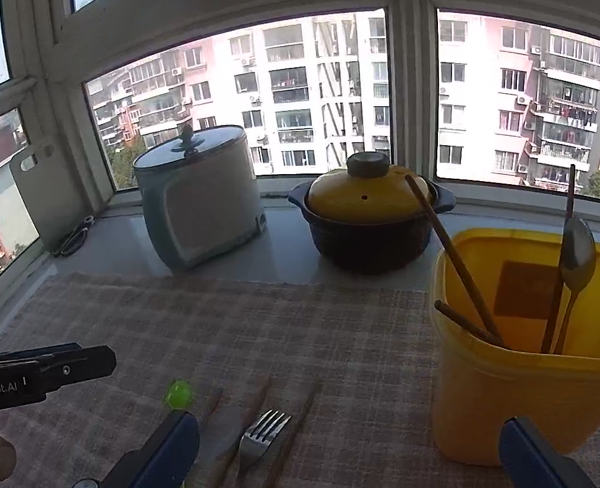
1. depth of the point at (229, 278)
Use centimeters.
46 cm
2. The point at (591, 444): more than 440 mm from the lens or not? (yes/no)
No
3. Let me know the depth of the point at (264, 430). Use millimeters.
259 mm
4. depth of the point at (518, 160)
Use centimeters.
51 cm
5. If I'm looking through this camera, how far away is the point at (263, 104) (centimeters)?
60 cm
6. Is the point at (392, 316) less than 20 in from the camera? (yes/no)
Yes
